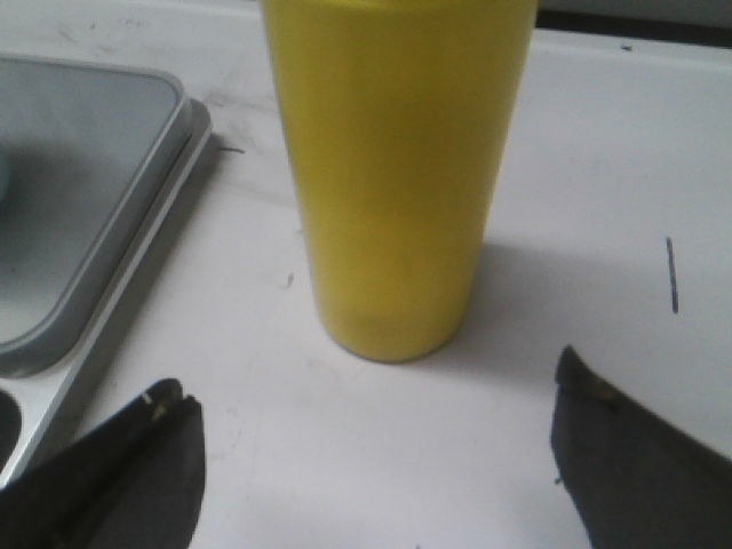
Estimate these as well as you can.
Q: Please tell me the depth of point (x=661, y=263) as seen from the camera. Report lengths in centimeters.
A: About 24.1 centimeters
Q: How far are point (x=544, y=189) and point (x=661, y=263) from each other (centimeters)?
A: About 6.0 centimeters
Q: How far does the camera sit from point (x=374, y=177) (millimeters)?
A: About 137 millimeters
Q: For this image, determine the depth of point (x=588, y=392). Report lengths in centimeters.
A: About 9.9 centimeters
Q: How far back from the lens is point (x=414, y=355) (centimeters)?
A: About 21.3 centimeters
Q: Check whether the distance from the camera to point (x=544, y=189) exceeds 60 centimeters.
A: No
